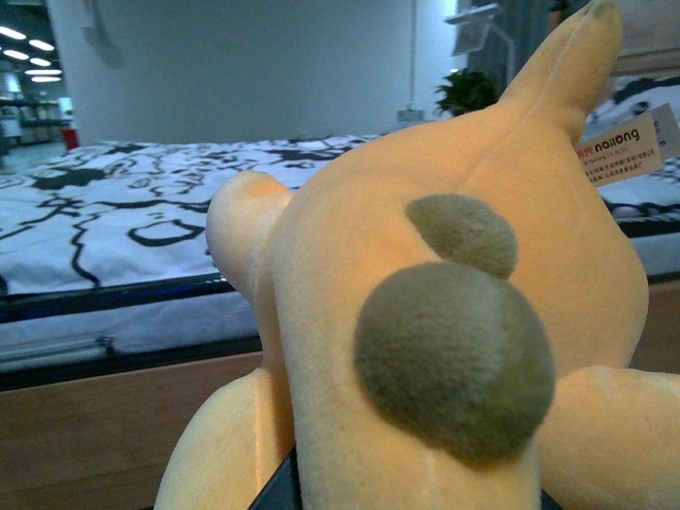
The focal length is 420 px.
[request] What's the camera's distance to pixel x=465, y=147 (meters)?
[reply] 0.124 meters
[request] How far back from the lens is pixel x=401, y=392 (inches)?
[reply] 2.0 inches
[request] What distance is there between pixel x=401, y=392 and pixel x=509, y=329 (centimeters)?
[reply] 1.5 centimeters
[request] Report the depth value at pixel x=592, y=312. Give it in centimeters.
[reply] 11.8 centimeters
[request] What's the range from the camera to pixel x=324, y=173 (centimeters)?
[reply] 10.0 centimeters
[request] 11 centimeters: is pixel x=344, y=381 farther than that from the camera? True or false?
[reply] false
